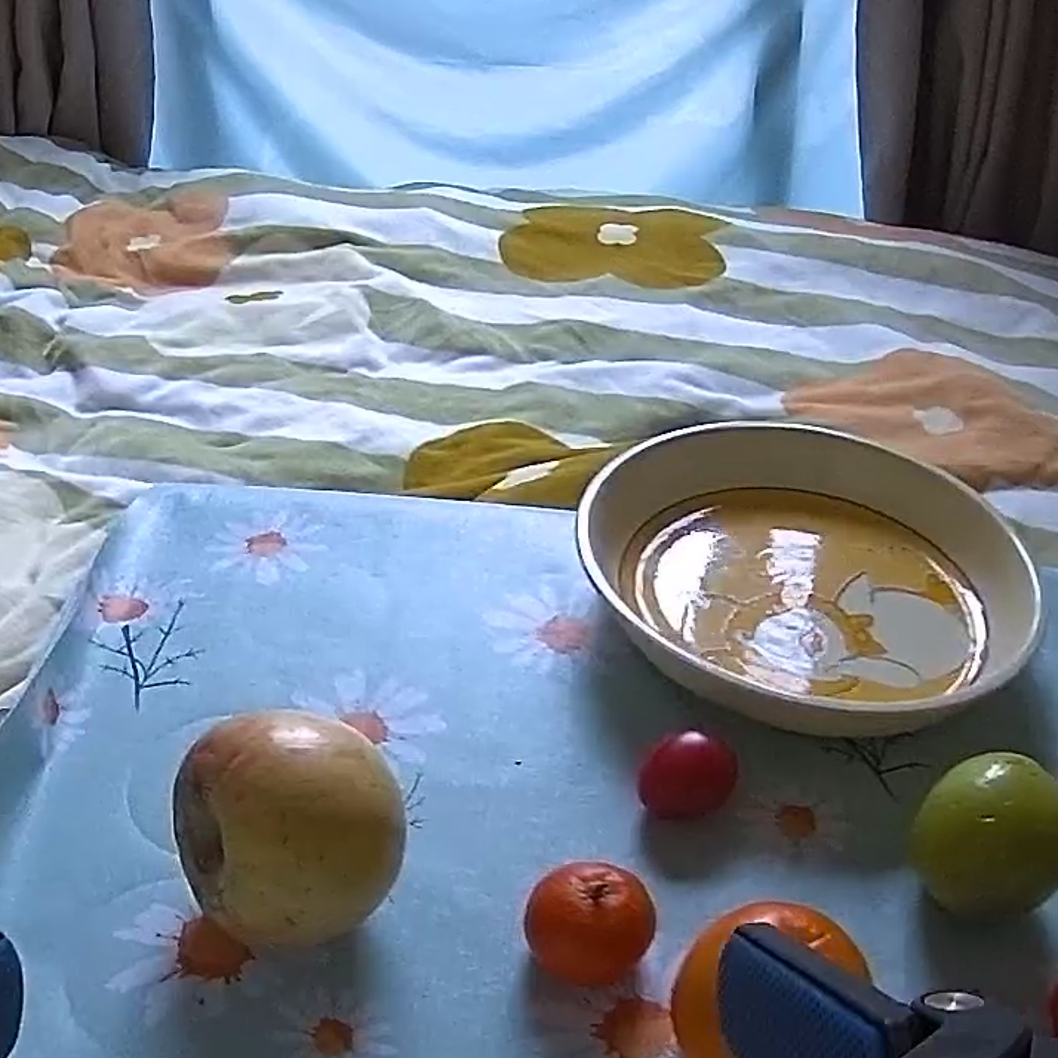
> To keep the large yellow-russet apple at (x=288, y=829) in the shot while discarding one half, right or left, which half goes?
Right
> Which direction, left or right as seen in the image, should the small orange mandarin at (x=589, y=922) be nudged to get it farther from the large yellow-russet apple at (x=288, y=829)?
Right
